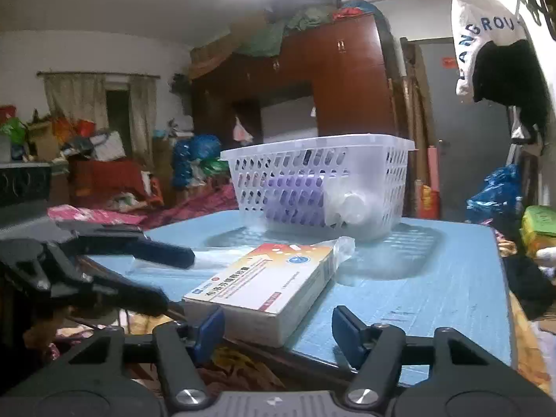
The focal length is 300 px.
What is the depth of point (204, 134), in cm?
343.9
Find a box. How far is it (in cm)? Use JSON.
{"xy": [266, 293], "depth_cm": 16.6}
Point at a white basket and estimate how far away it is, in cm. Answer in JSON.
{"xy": [294, 185], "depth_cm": 38.5}
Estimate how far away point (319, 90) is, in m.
2.61
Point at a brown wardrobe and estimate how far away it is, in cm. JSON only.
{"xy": [333, 63], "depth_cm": 242.9}
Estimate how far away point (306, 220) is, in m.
0.39
